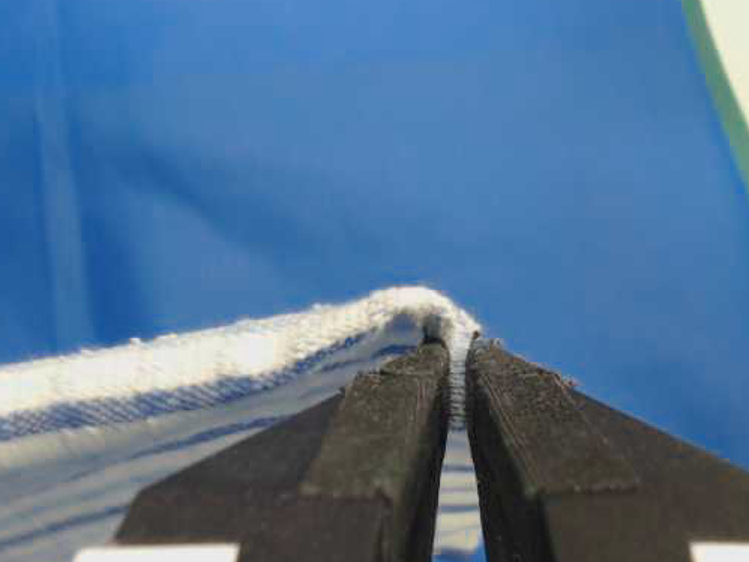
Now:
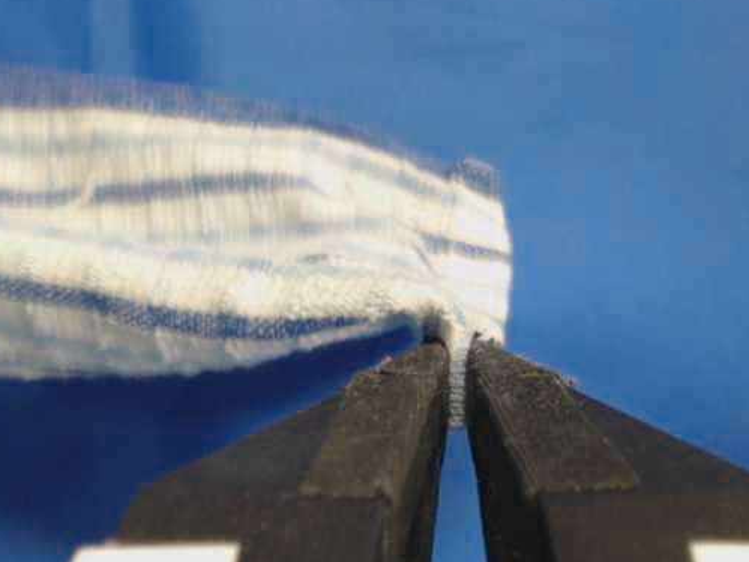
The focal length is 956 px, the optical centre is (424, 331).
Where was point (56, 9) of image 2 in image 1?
[29, 318]
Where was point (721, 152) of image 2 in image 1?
[611, 362]
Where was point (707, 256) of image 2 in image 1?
hidden
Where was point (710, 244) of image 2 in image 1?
hidden
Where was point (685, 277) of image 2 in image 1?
hidden
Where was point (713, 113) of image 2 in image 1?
[601, 327]
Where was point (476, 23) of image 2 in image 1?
[387, 276]
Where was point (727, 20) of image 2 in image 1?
[608, 239]
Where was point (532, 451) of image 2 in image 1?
on the gripper
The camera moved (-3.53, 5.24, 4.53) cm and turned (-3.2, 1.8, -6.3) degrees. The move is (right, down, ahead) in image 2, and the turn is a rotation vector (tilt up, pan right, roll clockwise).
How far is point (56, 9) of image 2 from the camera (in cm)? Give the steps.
In image 1: (29, 318)
Lens distortion: small
Without the rotation = (29, 318) rotated by (3.2, -1.8, 6.3) degrees = (-1, 218)
Parallax in y = 218 - 9 = 209 px
Pixels from centre = 218 - 331 = -113 px
Depth = (focal length · move down - pixels from centre · move ahead) / parallax = (956 · 5.24 - (-113) · 4.53) / 209 = (5009.44 - (-511.89)) / 209 = 5521.33 / 209 = 26.4 cm
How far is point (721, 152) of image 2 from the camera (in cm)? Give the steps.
In image 1: (611, 362)
Lens distortion: small
Without the rotation = (611, 362) rotated by (3.2, -1.8, 6.3) degrees = (578, 327)
Parallax in y = 327 - 152 = 175 px
Pixels from centre = 327 - 331 = -4 px
Depth = (focal length · move down - pixels from centre · move ahead) / parallax = (956 · 5.24 - (-4) · 4.53) / 175 = (5009.44 - (-18.12)) / 175 = 5027.56 / 175 = 28.7 cm
